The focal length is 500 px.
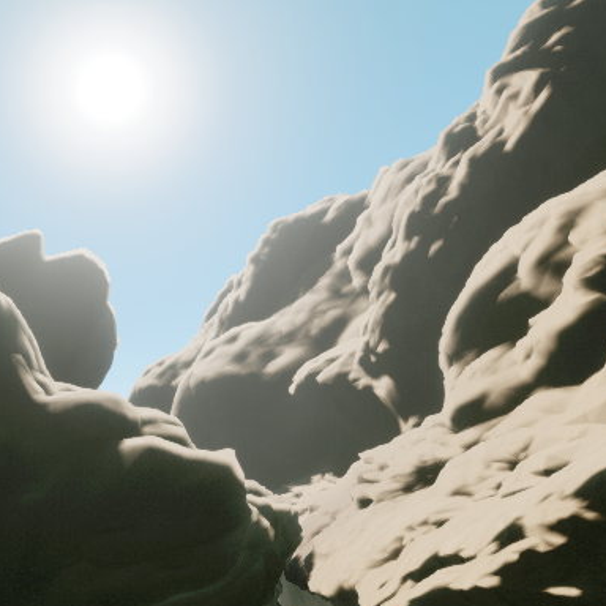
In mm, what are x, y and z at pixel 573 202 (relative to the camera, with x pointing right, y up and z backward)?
(12425, 4664, -26317)

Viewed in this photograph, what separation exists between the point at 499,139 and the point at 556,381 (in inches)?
1151

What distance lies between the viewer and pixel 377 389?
167ft

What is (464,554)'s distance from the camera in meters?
14.8

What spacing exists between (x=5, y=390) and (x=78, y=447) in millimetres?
1521

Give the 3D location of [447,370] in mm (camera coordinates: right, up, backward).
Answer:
(9050, -4424, -34669)

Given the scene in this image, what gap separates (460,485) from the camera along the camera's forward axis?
2381cm

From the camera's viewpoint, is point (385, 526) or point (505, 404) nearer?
point (385, 526)

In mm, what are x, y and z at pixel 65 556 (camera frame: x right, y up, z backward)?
(-3322, -3552, -6538)

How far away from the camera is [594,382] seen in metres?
22.1

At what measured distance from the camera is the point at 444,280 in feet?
164

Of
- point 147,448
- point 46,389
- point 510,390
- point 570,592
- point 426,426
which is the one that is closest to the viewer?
point 147,448

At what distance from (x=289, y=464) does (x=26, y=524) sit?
60.2 m

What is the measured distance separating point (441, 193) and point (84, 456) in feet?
159

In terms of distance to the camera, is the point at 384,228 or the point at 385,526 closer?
the point at 385,526

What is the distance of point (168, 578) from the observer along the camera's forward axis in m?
7.82

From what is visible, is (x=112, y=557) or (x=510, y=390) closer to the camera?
(x=112, y=557)

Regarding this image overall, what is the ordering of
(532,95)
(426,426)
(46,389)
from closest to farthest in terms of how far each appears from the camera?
(46,389) → (426,426) → (532,95)

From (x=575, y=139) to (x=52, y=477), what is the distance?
46.6 meters

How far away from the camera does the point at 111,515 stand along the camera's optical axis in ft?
22.0

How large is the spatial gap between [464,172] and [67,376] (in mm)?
39449

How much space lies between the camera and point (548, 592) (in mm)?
12090

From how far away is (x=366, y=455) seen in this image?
3433 cm
